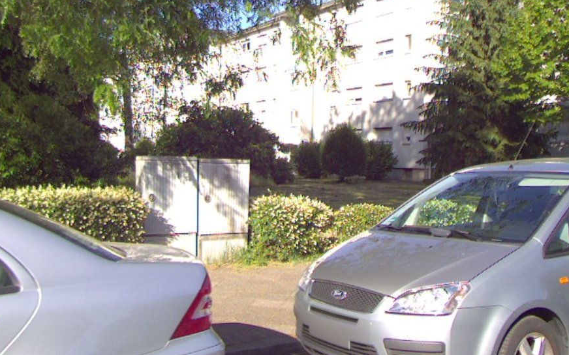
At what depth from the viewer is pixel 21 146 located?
15.3 m

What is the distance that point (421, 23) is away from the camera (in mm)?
36359

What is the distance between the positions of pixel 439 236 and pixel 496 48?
2389 centimetres

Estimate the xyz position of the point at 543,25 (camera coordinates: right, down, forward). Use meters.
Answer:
(8.34, -4.76, 21.11)

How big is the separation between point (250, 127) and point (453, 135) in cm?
891

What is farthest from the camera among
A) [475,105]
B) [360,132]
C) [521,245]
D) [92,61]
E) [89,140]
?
[360,132]

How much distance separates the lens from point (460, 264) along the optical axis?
409 cm

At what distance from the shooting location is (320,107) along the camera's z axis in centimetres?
4616

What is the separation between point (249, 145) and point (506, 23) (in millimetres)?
11566

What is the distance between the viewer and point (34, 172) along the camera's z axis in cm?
1549

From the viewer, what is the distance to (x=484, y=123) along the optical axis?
1084 inches

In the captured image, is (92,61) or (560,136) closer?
(92,61)

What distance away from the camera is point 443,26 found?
97.1 feet

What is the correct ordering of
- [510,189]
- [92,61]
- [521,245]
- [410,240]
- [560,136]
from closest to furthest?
[521,245], [410,240], [510,189], [92,61], [560,136]

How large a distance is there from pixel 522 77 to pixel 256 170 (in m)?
12.8

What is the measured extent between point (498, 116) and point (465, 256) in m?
24.7

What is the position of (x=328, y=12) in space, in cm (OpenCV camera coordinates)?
(75, -278, 1116)

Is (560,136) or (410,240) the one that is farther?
(560,136)

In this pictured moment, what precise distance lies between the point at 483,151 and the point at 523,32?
648 centimetres

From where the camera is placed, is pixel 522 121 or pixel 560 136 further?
pixel 560 136

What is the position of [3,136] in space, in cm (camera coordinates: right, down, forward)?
(-687, -96, 1531)

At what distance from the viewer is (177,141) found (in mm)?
30909

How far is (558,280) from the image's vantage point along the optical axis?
4222 millimetres
